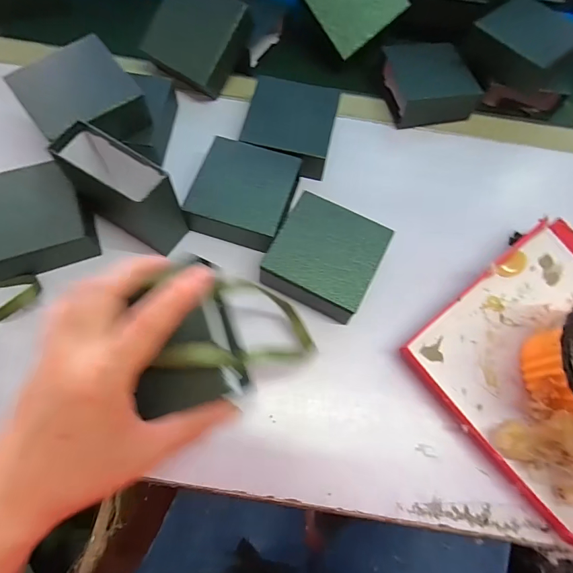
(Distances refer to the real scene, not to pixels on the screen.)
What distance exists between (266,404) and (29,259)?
0.805ft

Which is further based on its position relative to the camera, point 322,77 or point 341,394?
point 322,77

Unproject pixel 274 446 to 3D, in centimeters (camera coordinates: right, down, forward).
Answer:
(-1.0, 13.1, 30.9)

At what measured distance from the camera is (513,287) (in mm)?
351

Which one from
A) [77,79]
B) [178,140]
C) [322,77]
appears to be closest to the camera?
[77,79]

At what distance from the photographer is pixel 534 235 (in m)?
0.351

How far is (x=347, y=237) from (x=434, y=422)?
17.4cm

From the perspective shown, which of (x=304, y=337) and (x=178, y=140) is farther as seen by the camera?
(x=178, y=140)

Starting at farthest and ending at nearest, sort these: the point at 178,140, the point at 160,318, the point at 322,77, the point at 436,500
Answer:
1. the point at 322,77
2. the point at 178,140
3. the point at 436,500
4. the point at 160,318

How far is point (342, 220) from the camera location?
0.347 meters

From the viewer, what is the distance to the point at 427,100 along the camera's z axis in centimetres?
40.9

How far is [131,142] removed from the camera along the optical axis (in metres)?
0.364

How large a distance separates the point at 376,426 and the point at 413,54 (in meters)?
0.404

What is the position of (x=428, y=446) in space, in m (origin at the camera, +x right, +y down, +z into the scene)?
(0.117, 0.132, 0.312)

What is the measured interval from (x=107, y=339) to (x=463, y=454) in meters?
0.286

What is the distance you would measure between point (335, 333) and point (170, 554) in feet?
0.982

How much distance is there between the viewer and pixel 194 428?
0.234m

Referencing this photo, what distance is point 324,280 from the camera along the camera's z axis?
323 mm

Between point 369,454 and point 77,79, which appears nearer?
point 369,454

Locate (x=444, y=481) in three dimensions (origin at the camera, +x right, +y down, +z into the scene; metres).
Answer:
(0.127, 0.157, 0.304)

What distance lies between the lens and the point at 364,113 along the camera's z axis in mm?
453

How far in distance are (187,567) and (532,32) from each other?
67.9 centimetres

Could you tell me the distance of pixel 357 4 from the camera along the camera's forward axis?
1.404 feet
